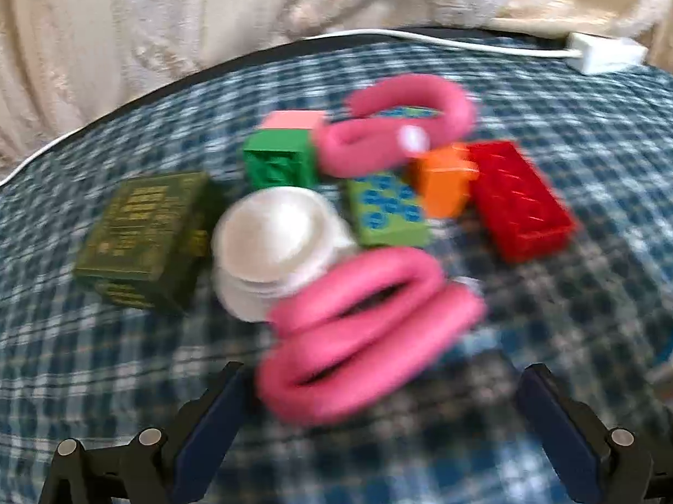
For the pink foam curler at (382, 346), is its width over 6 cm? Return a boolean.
false
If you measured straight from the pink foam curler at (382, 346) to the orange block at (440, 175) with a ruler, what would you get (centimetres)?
7.7 cm
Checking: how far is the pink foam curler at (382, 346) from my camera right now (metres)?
0.109 m
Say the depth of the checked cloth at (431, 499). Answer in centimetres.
9.4 cm
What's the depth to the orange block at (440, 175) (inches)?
5.5 in
